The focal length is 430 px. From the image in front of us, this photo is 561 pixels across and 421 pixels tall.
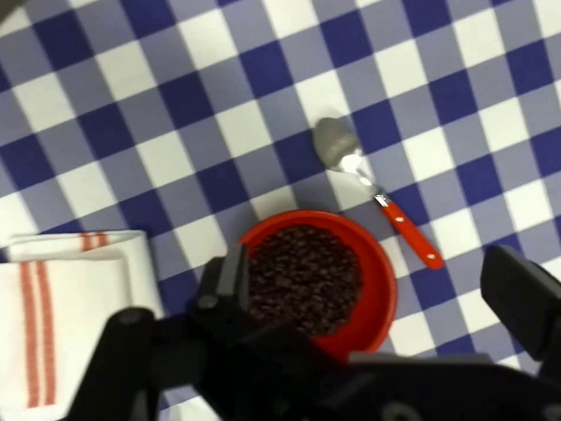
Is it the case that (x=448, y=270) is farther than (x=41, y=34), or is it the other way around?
(x=448, y=270)

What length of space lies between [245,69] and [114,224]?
194 mm

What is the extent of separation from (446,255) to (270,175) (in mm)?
200

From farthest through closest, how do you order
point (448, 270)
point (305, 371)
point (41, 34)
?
point (448, 270) > point (41, 34) > point (305, 371)

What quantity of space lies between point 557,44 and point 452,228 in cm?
20.4

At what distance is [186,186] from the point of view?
1.362ft

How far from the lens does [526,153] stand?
431 mm

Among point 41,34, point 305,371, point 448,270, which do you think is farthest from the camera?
point 448,270

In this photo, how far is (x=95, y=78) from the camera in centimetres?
39.3

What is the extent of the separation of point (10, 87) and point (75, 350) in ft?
0.822

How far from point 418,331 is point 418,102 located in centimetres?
23.7

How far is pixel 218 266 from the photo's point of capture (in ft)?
0.463

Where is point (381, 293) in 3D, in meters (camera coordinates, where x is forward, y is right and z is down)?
(0.409, 0.096, 0.079)

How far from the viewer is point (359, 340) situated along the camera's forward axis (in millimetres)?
419

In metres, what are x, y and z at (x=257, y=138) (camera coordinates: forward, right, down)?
(0.412, -0.022, -0.069)

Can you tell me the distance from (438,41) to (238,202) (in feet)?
0.805

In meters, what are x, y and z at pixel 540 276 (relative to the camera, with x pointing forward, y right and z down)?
(0.133, 0.081, 0.021)

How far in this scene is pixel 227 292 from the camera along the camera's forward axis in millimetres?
122

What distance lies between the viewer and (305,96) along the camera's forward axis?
40.8 centimetres

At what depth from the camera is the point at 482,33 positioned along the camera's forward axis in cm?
40.9

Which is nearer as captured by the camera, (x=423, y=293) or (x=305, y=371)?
(x=305, y=371)

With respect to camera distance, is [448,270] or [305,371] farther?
[448,270]

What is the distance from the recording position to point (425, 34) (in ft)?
1.332
